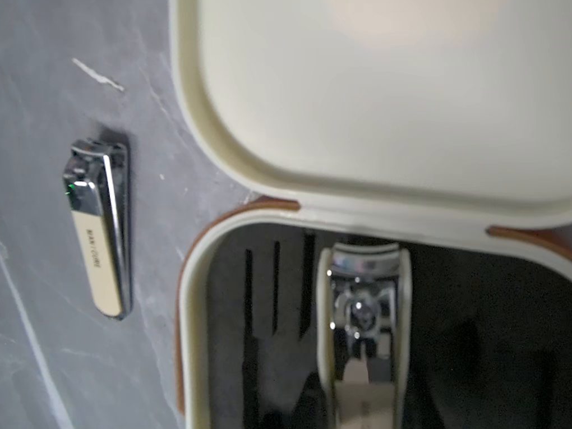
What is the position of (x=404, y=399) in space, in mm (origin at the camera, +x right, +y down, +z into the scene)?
(26, 37, 82)

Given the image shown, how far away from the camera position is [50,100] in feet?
0.42

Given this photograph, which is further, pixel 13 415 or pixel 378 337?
pixel 13 415

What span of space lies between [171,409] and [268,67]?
0.12 meters

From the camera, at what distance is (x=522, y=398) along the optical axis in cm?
9.2

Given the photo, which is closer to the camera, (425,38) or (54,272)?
(425,38)

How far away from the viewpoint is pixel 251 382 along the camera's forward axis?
0.11 meters

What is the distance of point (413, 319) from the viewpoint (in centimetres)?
9.6

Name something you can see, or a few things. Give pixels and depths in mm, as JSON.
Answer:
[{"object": "cream case", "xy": [439, 25], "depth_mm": 75}, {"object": "black insert", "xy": [497, 346], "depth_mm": 91}, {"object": "beige clipper", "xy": [366, 305], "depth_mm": 85}]

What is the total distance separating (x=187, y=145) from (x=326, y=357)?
6.7 cm

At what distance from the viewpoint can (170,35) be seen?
0.11 metres

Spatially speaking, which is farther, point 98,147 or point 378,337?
point 98,147

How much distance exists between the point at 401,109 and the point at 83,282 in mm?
121

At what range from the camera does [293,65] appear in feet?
0.30

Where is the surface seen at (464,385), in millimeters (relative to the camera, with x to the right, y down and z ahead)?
(47, 42, 96)

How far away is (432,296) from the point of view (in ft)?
0.30

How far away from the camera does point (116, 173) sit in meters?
0.12
